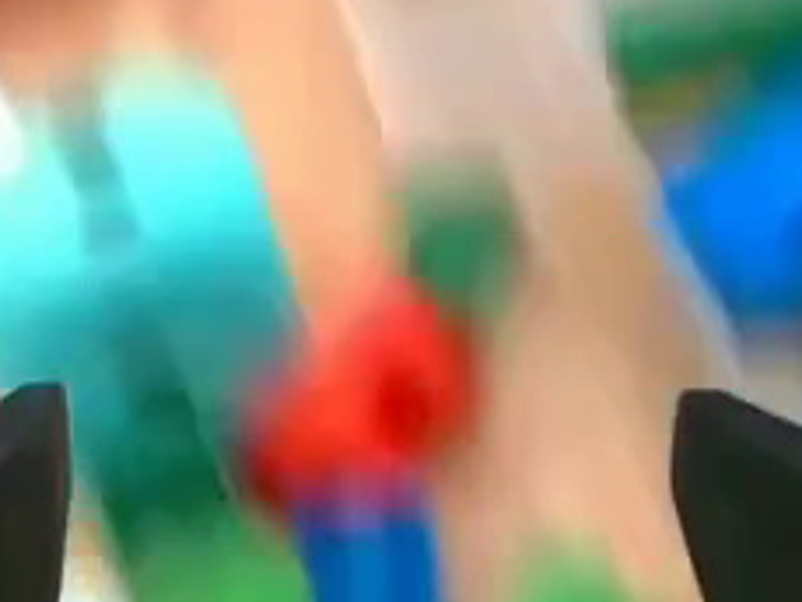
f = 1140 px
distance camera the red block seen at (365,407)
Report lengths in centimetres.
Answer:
26.6 cm.
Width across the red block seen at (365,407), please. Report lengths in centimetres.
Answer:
3.7 cm.
